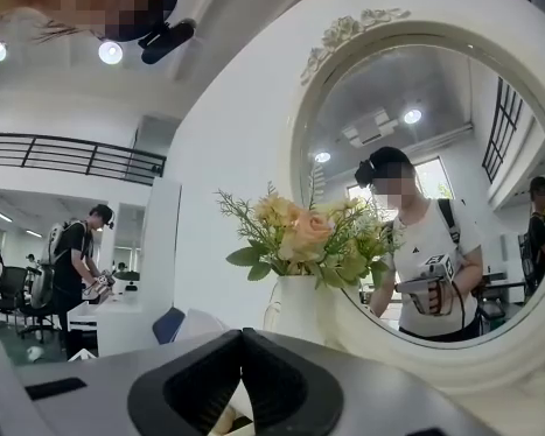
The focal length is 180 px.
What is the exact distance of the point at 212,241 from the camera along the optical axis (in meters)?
0.77

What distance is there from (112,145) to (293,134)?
14.198 ft

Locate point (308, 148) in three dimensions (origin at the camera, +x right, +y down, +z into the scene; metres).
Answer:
(0.086, -0.161, 0.408)

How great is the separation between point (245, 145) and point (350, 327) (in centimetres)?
67.9

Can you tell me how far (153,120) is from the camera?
372.7cm

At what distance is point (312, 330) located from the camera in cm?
20.5

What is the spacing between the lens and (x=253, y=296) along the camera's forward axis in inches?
18.83

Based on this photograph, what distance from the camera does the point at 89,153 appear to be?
7.724 ft

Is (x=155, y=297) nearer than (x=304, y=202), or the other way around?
(x=304, y=202)

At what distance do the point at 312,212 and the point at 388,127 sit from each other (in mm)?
283

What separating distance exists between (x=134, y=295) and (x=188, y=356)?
2628mm

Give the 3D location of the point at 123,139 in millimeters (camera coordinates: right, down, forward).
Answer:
(-3262, -1933, 3023)

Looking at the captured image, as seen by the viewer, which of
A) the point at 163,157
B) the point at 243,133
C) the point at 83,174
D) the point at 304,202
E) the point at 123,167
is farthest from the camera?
the point at 163,157

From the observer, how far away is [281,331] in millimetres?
210

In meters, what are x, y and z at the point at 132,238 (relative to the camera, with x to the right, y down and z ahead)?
(-2.757, 0.341, 2.807)

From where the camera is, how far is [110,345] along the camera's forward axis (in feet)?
2.32

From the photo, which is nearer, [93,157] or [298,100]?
[298,100]

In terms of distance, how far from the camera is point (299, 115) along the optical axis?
15.54 inches

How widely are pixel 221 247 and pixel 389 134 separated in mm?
649

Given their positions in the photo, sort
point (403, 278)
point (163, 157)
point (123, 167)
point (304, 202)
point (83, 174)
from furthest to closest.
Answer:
point (163, 157)
point (123, 167)
point (83, 174)
point (304, 202)
point (403, 278)

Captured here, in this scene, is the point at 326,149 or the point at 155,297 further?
the point at 155,297

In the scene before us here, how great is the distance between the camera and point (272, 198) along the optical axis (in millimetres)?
207

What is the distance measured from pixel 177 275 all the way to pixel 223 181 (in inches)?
32.24
